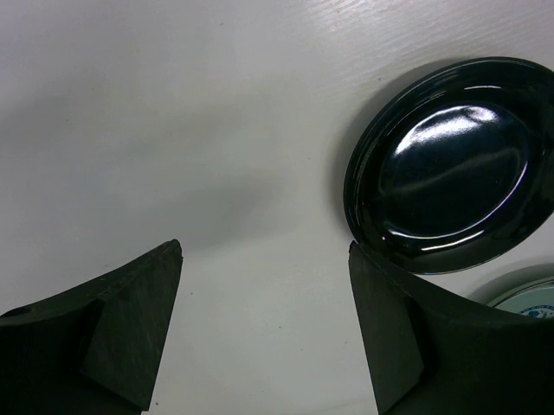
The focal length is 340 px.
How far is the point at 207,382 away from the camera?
0.334 meters

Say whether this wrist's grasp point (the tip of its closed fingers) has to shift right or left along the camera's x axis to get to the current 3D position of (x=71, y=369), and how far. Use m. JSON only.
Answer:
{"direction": "left", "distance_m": 0.037}

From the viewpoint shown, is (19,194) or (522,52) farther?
(19,194)

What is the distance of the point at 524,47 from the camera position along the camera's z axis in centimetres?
19.3

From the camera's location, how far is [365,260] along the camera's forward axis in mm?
123

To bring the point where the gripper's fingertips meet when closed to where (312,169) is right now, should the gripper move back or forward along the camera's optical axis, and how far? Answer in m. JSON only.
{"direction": "forward", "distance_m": 0.075}

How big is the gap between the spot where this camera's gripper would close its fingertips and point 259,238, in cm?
10.1

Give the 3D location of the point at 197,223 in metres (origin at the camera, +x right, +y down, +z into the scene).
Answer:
(-0.058, 0.011, 0.241)

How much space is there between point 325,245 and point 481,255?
0.116m

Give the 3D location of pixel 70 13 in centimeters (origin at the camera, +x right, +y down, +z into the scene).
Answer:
(-10.8, -10.0, 17.3)

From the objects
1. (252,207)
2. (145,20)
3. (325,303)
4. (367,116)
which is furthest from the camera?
(325,303)

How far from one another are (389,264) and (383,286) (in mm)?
15

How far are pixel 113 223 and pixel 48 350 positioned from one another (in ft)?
0.615

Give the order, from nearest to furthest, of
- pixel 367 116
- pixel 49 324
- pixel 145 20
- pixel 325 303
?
1. pixel 49 324
2. pixel 145 20
3. pixel 367 116
4. pixel 325 303

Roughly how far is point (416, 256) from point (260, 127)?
147 millimetres

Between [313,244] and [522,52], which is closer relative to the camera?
[522,52]

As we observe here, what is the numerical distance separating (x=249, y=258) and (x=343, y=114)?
125mm

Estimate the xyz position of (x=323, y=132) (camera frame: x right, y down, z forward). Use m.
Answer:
(0.027, -0.047, 0.213)

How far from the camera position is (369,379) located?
347 millimetres

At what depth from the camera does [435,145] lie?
0.696 feet

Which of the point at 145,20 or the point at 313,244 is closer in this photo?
the point at 145,20

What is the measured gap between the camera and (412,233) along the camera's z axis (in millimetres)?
244

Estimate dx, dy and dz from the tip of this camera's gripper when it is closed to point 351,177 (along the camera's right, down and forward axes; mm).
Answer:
(51, -38, 66)

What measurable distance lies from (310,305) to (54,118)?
0.747 feet

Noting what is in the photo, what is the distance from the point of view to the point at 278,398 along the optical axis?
1.161ft

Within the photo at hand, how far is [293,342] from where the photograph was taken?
0.312 meters

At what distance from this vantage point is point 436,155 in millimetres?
215
